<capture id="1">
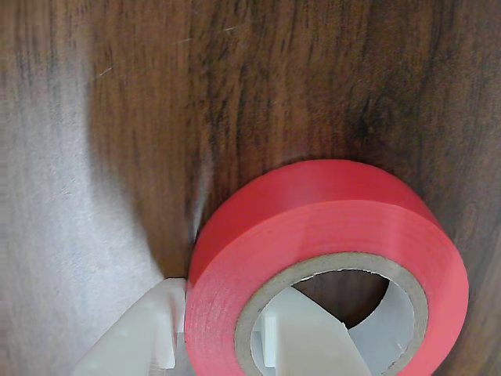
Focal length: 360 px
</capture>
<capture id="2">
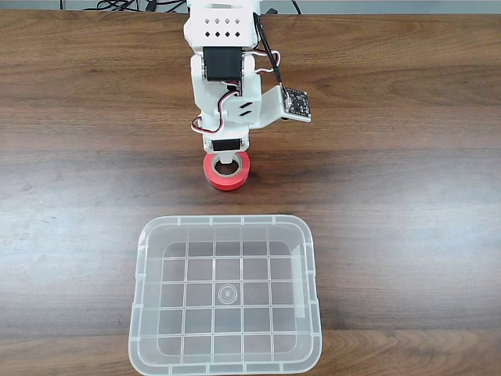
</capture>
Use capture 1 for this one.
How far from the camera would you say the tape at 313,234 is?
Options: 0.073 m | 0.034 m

0.073 m

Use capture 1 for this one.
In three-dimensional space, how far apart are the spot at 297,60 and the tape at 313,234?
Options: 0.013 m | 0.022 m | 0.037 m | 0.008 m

0.037 m

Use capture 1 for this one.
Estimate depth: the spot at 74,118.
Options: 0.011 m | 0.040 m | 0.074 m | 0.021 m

0.074 m

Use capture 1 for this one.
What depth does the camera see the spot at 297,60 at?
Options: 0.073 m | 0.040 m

0.073 m

